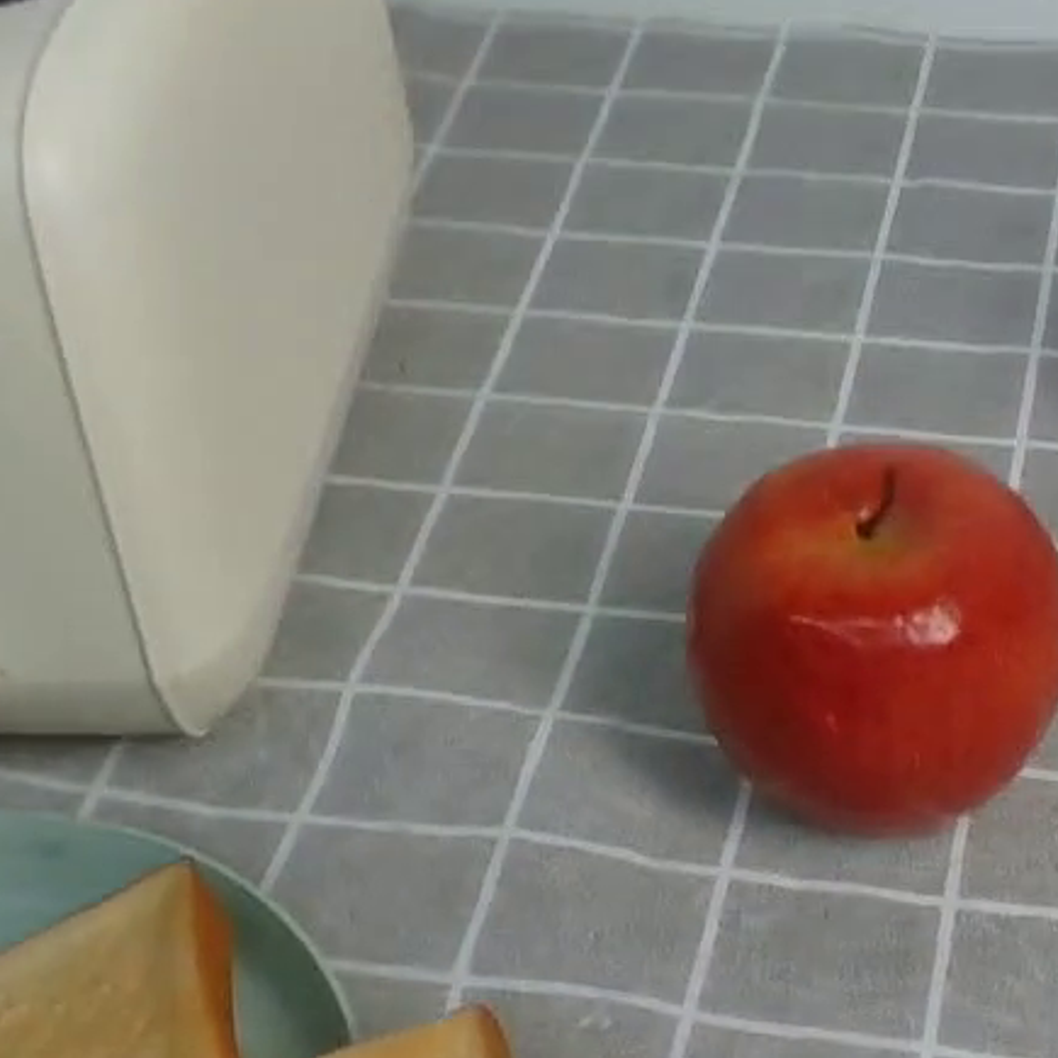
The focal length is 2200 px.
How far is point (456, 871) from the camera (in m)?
0.470
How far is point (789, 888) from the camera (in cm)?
46.3
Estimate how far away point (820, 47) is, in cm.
68.9
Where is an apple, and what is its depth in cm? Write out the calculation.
Pixel: (884, 587)
Opposite edges: (880, 441), (880, 835)
Size in the image = 835 - 441 = 394 px
True size ≈ 8.1 cm
Depth = focal length * true size / size in the image = 2200 * 8.1 / 394 = 45.2 cm
